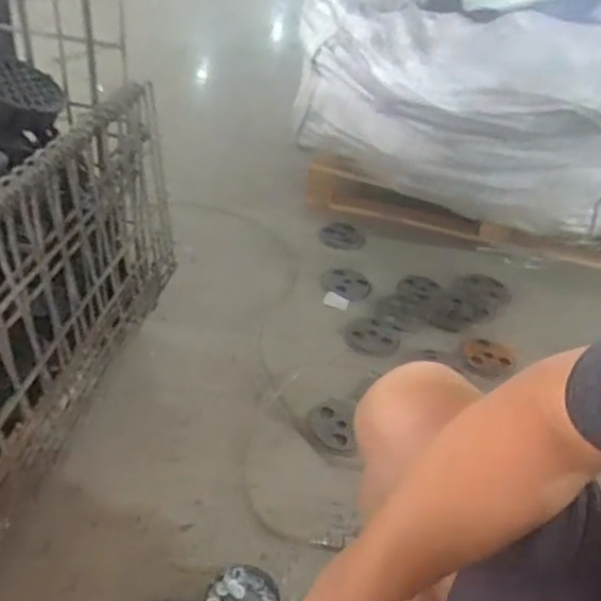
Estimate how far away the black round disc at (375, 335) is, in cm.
129.4
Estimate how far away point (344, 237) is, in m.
1.60
